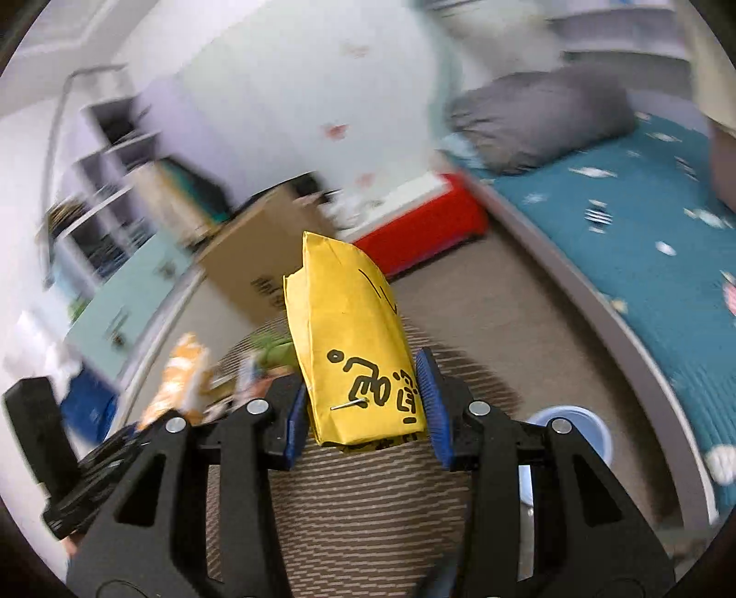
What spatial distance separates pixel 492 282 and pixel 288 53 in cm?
166.1

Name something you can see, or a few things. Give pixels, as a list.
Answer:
- blue-white round bin (595,434)

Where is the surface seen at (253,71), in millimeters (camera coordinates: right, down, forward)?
(-669, -1223, 1192)

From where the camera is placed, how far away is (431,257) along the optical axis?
165.4cm

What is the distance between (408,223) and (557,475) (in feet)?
4.748

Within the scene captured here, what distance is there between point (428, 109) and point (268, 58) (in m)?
0.988

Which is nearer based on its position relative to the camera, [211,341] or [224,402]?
[224,402]

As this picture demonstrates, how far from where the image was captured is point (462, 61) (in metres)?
1.205

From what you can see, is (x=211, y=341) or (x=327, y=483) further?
(x=211, y=341)

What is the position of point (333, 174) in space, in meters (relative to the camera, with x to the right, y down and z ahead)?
(-0.217, -0.659, 1.616)

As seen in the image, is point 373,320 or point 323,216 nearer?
point 373,320

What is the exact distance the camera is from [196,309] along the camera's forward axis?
1.026 m

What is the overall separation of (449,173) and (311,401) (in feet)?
5.781

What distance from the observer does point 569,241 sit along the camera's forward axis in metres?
0.632

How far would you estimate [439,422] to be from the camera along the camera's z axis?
0.073m

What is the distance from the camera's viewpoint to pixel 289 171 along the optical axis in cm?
157.8

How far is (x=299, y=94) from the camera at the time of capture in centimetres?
131.5

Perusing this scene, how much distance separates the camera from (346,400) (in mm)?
86
